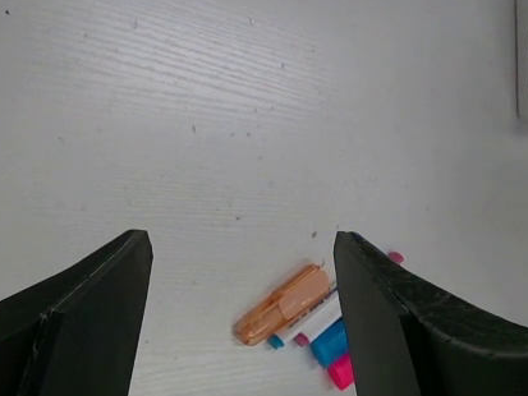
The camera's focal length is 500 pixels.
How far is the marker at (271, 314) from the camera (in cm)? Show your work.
Actual size ≈ 8.4 cm
Edge pixels: (240, 339), (325, 273)
Size in pixels = √((325 − 240)² + (339 − 273)²) = 108 px
Distance = focal length × actual size / size in pixels = 500 × 8.4 / 108 = 38.9 cm
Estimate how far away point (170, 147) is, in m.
0.345
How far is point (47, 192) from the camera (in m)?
0.308
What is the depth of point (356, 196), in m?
0.425
